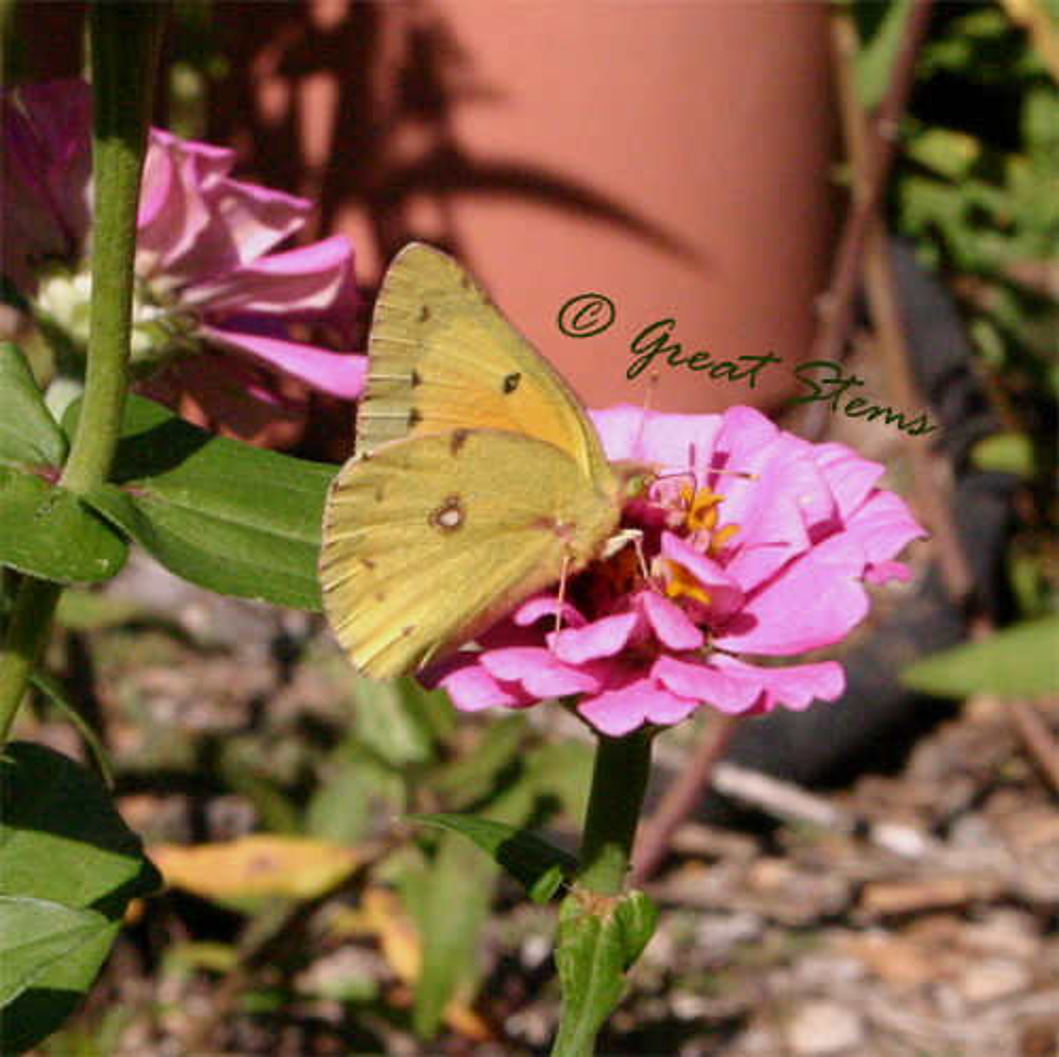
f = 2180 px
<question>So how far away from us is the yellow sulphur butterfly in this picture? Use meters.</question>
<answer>about 0.257 meters</answer>
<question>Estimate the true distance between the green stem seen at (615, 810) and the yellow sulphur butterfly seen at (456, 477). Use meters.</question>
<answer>about 0.047 meters</answer>
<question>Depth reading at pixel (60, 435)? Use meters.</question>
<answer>about 0.247 meters</answer>
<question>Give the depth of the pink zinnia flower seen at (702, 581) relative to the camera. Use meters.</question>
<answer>about 0.235 meters</answer>
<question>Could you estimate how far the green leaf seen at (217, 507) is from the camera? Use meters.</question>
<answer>about 0.244 meters</answer>
